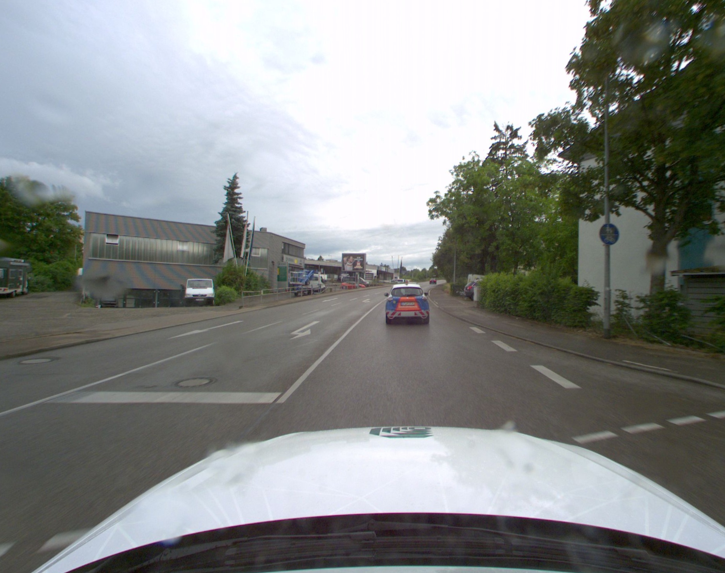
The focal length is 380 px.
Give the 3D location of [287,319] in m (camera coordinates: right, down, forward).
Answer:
(-3.22, 1.41, 16.90)

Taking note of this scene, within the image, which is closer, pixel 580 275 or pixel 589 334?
pixel 589 334

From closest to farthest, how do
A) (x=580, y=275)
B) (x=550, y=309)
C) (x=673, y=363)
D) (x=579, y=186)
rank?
(x=673, y=363), (x=579, y=186), (x=550, y=309), (x=580, y=275)

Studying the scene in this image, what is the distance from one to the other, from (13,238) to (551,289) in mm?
59317

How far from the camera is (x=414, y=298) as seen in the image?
13674 millimetres

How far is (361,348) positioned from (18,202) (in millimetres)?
57306

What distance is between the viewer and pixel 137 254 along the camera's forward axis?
3935 centimetres

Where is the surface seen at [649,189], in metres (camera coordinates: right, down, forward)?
(8.16, -2.70, 9.93)

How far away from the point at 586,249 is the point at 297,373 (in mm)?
15092

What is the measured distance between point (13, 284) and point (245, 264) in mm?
16711

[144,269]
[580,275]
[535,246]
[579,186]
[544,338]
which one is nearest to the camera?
[544,338]

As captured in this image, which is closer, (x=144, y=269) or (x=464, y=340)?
(x=464, y=340)

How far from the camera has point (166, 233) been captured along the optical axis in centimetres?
4047

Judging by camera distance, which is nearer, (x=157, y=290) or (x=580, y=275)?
(x=580, y=275)

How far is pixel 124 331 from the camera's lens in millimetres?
13079

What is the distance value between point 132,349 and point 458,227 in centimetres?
3354

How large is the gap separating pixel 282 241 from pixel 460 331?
1568 inches

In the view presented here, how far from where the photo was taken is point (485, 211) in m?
36.2

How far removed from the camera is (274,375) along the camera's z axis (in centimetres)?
683

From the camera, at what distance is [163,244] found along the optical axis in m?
40.4

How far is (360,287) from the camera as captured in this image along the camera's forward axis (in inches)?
2137

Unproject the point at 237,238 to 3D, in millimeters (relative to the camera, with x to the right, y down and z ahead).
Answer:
(-12083, -4740, 38418)

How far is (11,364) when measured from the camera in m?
8.27
